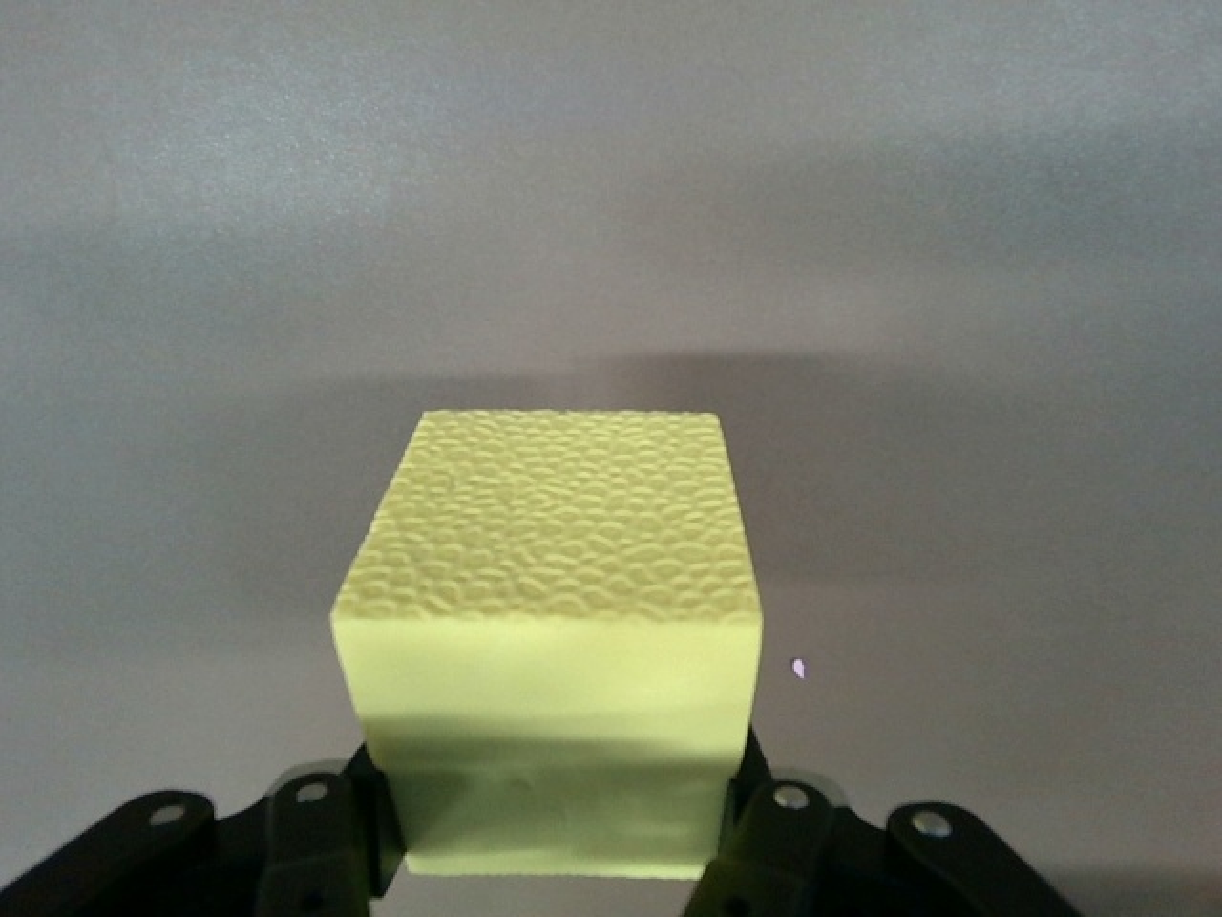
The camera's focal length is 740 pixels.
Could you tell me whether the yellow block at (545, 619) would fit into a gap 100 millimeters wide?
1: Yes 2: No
1: Yes
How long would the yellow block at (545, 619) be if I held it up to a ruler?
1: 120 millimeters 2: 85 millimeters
2: 85 millimeters
